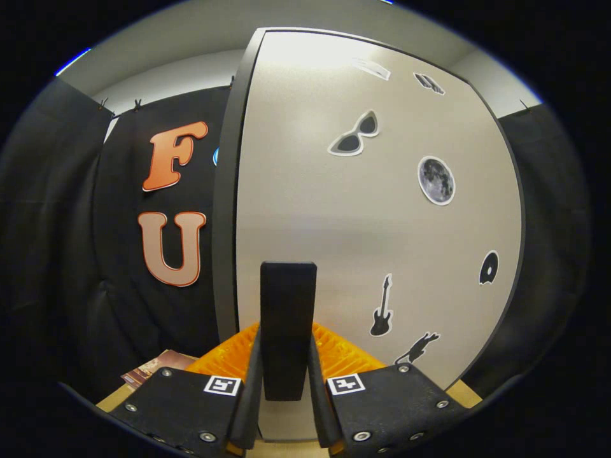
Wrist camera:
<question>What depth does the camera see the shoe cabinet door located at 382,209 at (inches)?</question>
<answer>5.6</answer>
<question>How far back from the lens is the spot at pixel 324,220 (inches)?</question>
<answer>5.4</answer>
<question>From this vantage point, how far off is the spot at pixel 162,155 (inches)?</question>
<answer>24.4</answer>
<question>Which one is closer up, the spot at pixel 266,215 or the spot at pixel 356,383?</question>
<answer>spot at pixel 356,383</answer>
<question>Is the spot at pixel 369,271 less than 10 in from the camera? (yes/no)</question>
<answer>Yes.</answer>
